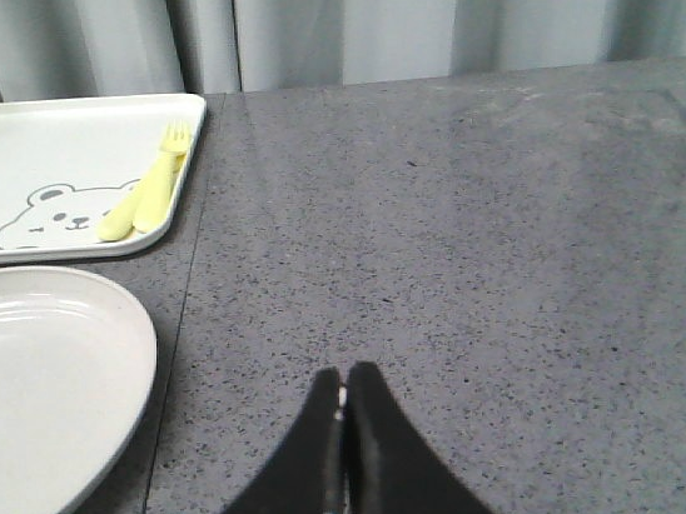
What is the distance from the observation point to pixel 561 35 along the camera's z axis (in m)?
0.673

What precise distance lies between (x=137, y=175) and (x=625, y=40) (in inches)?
21.48

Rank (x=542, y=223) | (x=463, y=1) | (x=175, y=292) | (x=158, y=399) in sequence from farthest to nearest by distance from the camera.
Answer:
1. (x=463, y=1)
2. (x=542, y=223)
3. (x=175, y=292)
4. (x=158, y=399)

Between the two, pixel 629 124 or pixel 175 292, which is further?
pixel 629 124

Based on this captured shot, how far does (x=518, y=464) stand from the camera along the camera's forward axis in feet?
0.922

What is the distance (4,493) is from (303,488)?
0.864 feet

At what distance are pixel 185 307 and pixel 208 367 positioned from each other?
56mm

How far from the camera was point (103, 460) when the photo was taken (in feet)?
0.852

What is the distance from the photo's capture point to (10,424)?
1.024ft

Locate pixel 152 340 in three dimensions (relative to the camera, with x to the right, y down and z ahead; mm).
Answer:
(-98, 43, 317)

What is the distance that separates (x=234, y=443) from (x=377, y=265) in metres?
0.154

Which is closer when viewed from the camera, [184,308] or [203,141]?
[184,308]

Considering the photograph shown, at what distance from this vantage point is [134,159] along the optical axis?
536 millimetres

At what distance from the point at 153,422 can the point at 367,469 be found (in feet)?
0.845

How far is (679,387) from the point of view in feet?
1.023

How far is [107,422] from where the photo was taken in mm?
303

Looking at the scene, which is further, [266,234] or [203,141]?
[203,141]

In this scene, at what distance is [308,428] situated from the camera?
9.0 centimetres

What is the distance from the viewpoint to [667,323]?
0.348m

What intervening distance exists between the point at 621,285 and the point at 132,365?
286 millimetres

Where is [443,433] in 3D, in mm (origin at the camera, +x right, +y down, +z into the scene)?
(48, 84, 296)

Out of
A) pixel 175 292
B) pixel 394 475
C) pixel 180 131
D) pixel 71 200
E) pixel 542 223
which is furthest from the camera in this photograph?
pixel 180 131

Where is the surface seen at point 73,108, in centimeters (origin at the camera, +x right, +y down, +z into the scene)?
(-27.2, -15.0, 62.2)
